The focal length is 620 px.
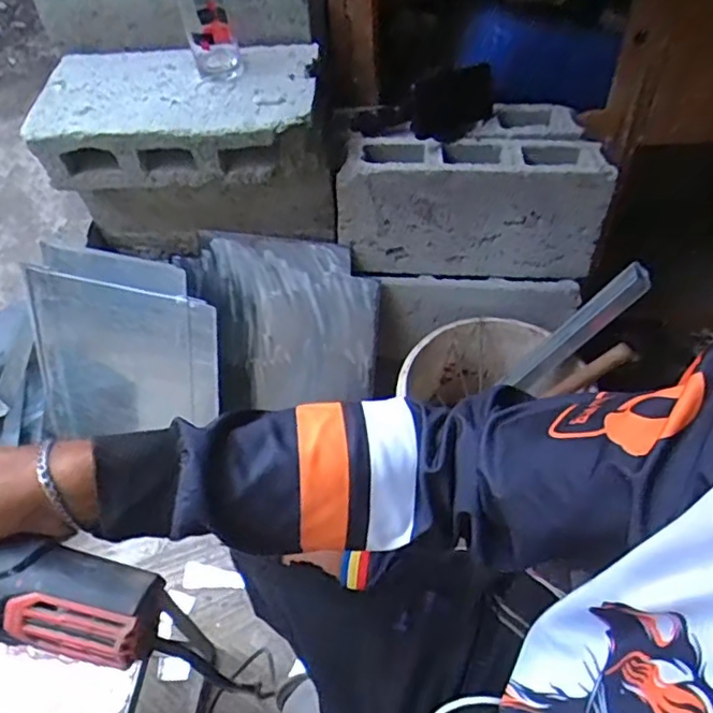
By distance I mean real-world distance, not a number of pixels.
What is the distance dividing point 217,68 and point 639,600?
2.792 ft

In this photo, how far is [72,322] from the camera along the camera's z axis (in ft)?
3.635

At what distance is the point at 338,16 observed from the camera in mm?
934

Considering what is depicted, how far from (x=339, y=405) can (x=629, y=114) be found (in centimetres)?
96.5

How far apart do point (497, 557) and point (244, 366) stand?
31.95 inches

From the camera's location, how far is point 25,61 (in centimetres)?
243.3

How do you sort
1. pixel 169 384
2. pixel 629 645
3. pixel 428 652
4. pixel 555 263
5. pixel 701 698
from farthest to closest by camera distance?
pixel 169 384 → pixel 555 263 → pixel 428 652 → pixel 629 645 → pixel 701 698

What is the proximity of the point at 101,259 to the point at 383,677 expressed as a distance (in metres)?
0.793

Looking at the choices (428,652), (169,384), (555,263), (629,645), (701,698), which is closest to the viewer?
(701,698)

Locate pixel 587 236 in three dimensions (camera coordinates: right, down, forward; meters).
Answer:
(0.370, -0.191, 0.983)

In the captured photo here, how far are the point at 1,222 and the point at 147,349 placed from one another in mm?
1122

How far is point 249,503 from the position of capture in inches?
14.51

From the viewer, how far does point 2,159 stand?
2032 millimetres

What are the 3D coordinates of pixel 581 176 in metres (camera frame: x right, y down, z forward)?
(0.329, -0.263, 0.900)

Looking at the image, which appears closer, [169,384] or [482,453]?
[482,453]

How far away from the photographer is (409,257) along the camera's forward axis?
3.379ft

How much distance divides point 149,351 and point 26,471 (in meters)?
0.805

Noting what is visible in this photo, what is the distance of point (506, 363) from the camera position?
113.7 cm

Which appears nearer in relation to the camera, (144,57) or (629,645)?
(629,645)

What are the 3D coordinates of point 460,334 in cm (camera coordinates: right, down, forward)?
(18.2, -3.9, 107.9)

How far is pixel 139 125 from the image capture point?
0.820 meters

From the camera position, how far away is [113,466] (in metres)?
0.341

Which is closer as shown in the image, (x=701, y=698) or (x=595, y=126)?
(x=701, y=698)
